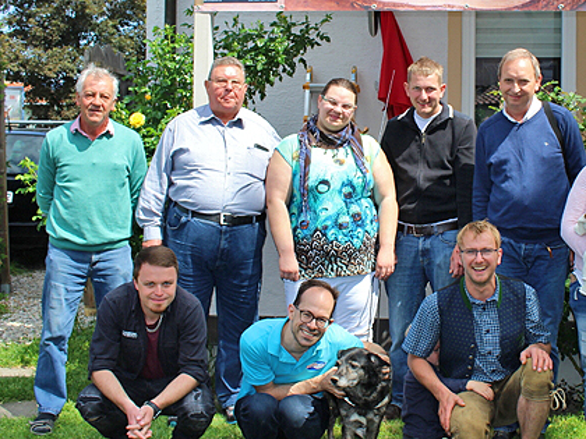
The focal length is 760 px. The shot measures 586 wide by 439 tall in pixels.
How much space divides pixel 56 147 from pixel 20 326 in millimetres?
2840

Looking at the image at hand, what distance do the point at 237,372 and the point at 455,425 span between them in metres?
1.40

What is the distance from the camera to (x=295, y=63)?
5.87 meters

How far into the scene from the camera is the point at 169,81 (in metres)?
5.12

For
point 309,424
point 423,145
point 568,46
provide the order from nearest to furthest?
point 309,424
point 423,145
point 568,46

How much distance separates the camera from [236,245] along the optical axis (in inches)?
154

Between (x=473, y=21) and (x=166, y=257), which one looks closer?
(x=166, y=257)

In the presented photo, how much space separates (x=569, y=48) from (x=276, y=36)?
2523mm

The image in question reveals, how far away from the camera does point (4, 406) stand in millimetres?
4457

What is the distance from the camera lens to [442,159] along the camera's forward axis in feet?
12.2

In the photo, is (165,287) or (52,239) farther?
(52,239)

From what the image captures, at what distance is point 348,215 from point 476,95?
316 cm

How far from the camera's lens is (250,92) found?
5.50m

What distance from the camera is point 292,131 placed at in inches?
254

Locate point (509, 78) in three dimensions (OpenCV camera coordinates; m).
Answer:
(1.01, -0.66, 3.44)

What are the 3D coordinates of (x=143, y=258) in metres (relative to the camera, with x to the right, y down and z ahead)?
(-0.64, 0.16, 3.36)

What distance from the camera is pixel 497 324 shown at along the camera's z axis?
328cm

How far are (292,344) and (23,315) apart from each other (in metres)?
4.29

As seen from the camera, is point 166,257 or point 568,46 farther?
point 568,46

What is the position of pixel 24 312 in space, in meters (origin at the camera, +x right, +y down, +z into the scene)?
(-2.32, 0.81, 6.97)

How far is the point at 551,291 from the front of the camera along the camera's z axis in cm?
353

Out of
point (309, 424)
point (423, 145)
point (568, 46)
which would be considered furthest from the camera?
point (568, 46)

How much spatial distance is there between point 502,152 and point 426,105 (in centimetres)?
45
